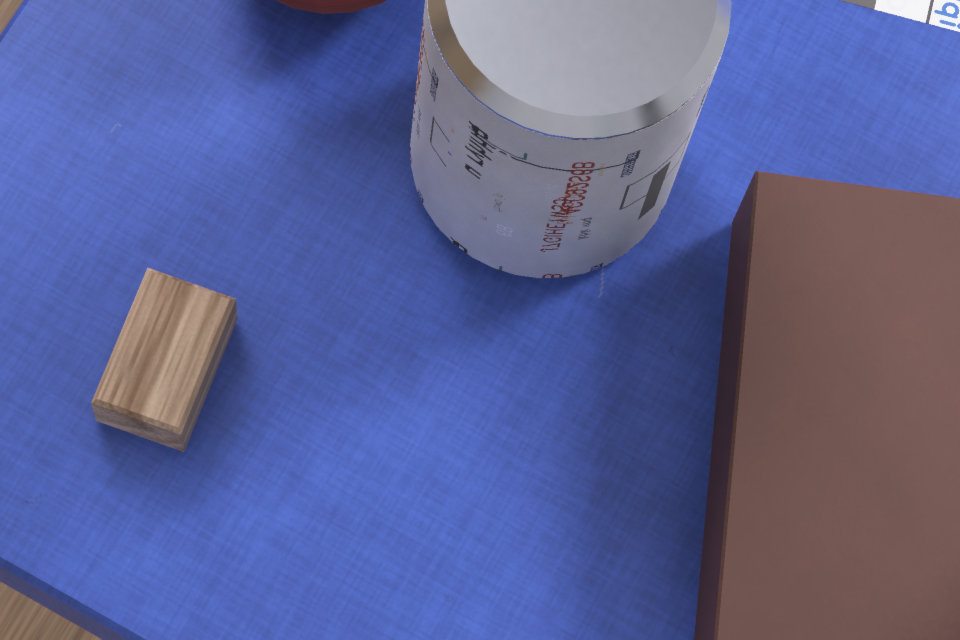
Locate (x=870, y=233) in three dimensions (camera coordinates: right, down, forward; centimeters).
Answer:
(10.3, -2.3, 67.4)

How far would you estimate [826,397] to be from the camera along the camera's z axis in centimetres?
65.8

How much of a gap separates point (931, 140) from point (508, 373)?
0.462ft

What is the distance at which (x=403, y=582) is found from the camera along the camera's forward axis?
26.68 inches

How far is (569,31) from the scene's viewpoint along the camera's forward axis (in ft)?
2.001

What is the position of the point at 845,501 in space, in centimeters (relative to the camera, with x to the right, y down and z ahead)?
(9.3, 4.6, 65.0)

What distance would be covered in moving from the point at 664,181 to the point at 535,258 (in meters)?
0.043

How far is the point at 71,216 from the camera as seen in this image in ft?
2.308

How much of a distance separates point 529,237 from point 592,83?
0.076 m

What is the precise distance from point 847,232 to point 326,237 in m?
0.143

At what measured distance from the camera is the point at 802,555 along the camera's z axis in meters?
0.645

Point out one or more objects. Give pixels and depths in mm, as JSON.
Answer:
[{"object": "block", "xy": [165, 359], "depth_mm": 672}]

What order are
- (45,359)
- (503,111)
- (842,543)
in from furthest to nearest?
1. (45,359)
2. (842,543)
3. (503,111)

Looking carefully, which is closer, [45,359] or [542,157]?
[542,157]

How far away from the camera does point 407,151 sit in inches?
28.19

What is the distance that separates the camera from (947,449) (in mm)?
656

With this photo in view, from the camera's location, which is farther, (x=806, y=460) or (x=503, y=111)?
(x=806, y=460)

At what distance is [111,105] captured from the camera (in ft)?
2.344
